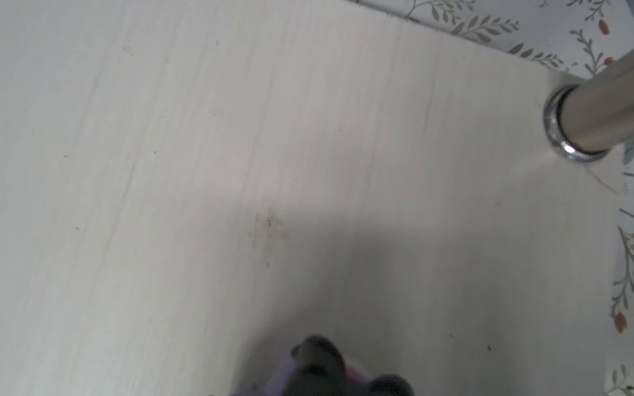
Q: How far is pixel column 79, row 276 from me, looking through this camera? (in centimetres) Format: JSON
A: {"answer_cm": 10.2}
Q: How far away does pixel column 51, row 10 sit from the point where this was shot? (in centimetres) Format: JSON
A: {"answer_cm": 11.9}
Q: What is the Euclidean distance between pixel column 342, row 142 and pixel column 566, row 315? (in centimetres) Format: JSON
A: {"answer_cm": 10.2}
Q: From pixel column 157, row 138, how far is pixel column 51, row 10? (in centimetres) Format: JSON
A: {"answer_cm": 5.7}
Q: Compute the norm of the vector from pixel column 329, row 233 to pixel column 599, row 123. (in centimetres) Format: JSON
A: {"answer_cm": 10.2}
